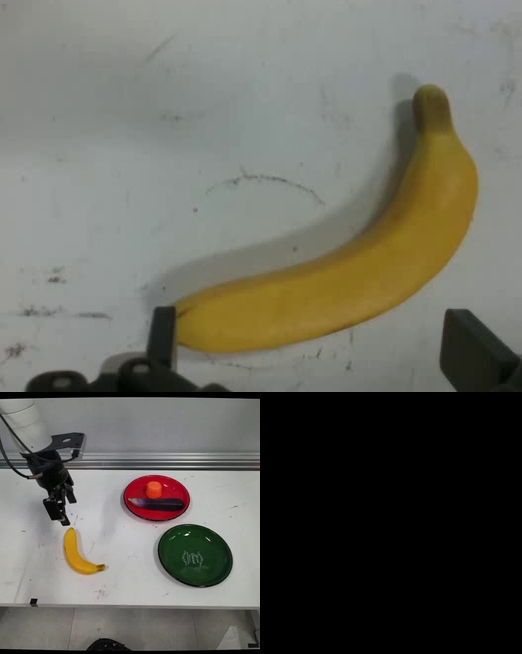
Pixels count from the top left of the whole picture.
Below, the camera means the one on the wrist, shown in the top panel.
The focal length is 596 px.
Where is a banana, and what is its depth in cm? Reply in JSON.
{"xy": [355, 272], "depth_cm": 31.0}
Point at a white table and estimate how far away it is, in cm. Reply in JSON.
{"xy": [87, 129], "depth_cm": 32.5}
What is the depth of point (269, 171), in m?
0.34
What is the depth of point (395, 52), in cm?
33.6
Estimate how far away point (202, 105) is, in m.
0.33
